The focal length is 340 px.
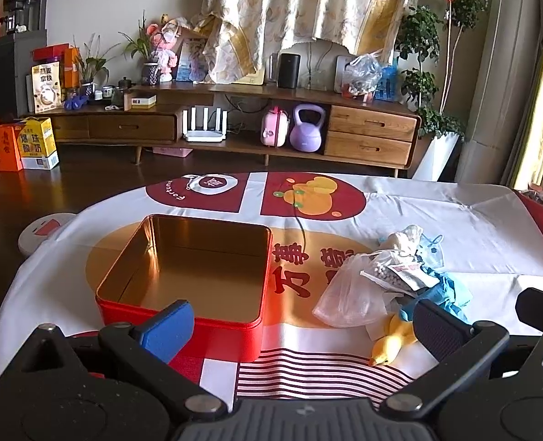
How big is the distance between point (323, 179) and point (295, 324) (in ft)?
1.471

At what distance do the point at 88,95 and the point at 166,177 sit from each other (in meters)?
0.849

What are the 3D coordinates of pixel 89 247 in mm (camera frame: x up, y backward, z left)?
(-42, -486, 288)

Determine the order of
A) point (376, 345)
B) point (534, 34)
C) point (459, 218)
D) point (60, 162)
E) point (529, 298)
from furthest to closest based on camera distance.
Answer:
point (60, 162) > point (534, 34) > point (459, 218) > point (376, 345) > point (529, 298)

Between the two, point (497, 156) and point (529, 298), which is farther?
point (497, 156)

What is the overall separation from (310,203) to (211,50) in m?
1.521

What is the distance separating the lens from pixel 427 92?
176.8 centimetres

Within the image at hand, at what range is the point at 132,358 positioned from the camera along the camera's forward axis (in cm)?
7.3

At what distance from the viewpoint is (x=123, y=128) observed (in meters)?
1.821

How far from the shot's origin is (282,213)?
62.7 centimetres

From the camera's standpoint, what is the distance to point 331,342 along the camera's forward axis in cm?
37.1

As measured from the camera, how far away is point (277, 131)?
6.042 feet

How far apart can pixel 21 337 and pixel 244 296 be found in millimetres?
298

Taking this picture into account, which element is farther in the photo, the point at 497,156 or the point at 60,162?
the point at 60,162

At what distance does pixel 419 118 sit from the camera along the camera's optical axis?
1728 millimetres

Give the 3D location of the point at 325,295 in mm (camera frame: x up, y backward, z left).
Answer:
(-93, -410, -66)

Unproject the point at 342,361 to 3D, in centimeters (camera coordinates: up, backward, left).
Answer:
(-15.5, -34.8, -7.6)

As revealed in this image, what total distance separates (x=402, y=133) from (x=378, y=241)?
1418mm

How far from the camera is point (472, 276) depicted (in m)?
0.482

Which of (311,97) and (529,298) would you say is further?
(311,97)

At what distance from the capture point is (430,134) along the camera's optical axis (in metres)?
1.760

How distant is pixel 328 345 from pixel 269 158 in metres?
1.772

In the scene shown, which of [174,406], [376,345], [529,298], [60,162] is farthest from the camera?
[60,162]
